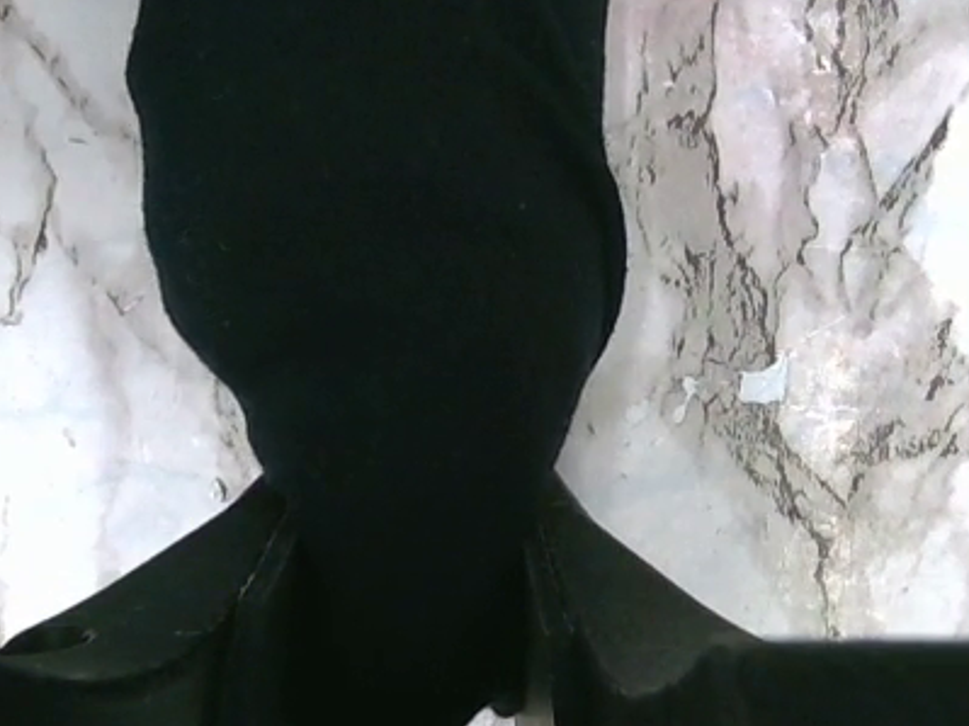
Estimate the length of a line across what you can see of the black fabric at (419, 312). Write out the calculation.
Physical size ≈ 5.1 cm
Opposite edges: (180, 331), (620, 297)
Apparent size = √((620 - 180)² + (331 - 297)²) = 441 px
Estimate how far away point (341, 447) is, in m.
0.099
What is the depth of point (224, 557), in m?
0.091
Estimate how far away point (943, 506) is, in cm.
14.6
